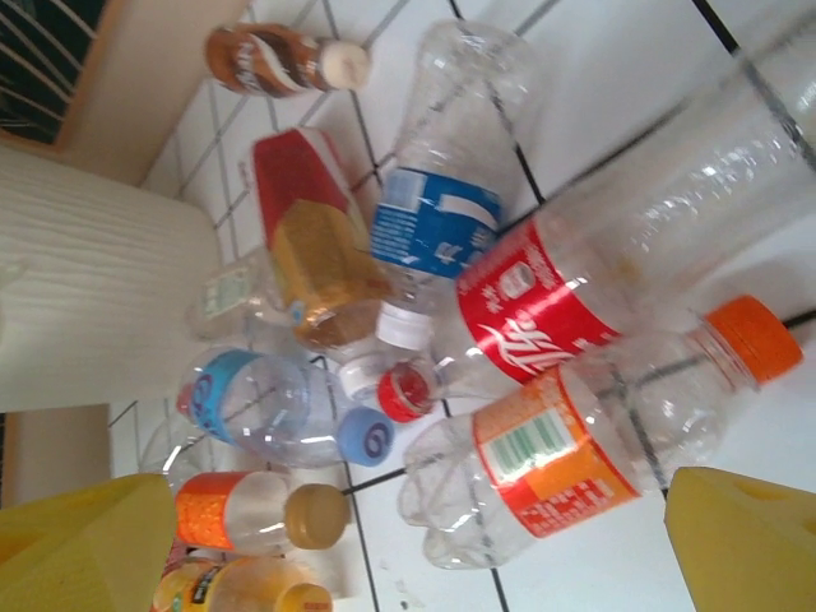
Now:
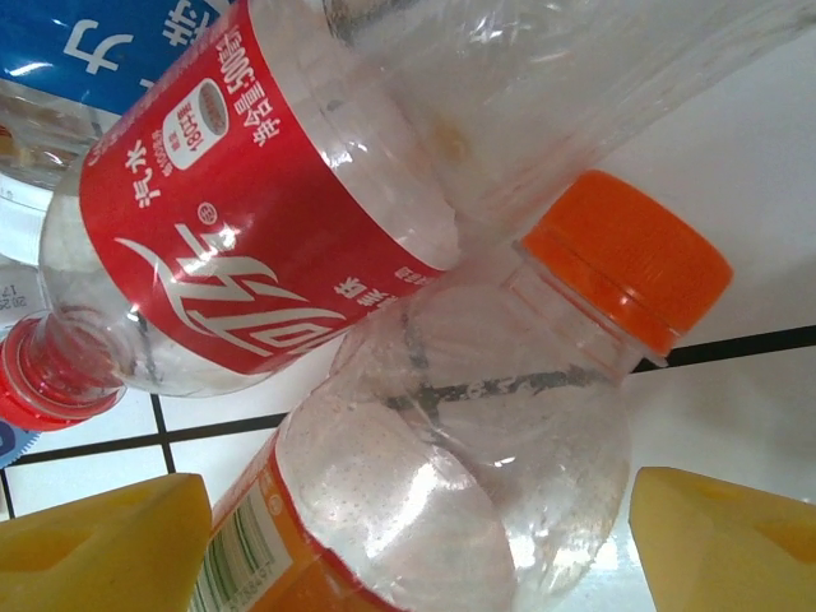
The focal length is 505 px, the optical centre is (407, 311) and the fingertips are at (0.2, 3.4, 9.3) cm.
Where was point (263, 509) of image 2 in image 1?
[558, 419]
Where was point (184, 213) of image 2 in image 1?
[512, 315]
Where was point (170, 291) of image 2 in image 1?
[502, 346]
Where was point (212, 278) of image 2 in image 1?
[521, 340]
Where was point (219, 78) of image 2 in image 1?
[527, 262]
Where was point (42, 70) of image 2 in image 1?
[416, 261]
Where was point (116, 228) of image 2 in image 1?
[479, 320]
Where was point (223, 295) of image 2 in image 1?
[525, 347]
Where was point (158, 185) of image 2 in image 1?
[501, 304]
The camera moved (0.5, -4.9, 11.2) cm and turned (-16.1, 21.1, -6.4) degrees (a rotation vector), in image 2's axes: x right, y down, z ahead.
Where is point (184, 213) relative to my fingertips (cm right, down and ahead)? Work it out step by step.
In image 1: (512, 315)
Lens distortion: small
With the camera's turn undone = (512, 315) rotated by (16.1, -21.1, 6.4) degrees = (330, 170)
Disparity in x = 330 - 184 = 146 px
Pixels from centre = 330 - 407 = -77 px
Depth = (focal length × move right - pixels from centre × move ahead) / disparity = (505 × 0.5 - (-77) × 11.2) / 146 = (252.5 - (-862.4)) / 146 = 1114.9 / 146 = 7.6 cm
Right of the camera = (x - centre x) × depth / focal length = (184 - 407) × 7.6 / 505 = -3.4 cm
Down from the camera = (y - centre y) × depth / focal length = (213 - 311) × 7.6 / 505 = -1.5 cm
From the fingertips = (right, down, depth) - fingertips = (-3.4, -1.5, 7.6) - (0.2, 3.4, 9.3) = (-3.6, -4.9, -1.7) cm
Between the fingers? no
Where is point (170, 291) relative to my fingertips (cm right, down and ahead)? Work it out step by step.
In image 1: (502, 346)
Lens distortion: small
With the camera's turn undone = (502, 346) rotated by (16.1, -21.1, 6.4) degrees = (317, 201)
Disparity in x = 317 - 170 = 147 px
Pixels from centre = 317 - 407 = -90 px
Depth = (focal length × move right - pixels from centre × move ahead) / disparity = (505 × 0.5 - (-90) × 11.2) / 147 = (252.5 - (-1008)) / 147 = 1260.5 / 147 = 8.6 cm
Right of the camera = (x - centre x) × depth / focal length = (170 - 407) × 8.6 / 505 = -4.0 cm
Down from the camera = (y - centre y) × depth / focal length = (291 - 311) × 8.6 / 505 = -0.3 cm
From the fingertips = (right, down, depth) - fingertips = (-4.0, -0.3, 8.6) - (0.2, 3.4, 9.3) = (-4.2, -3.7, -0.7) cm
Between the fingers? no
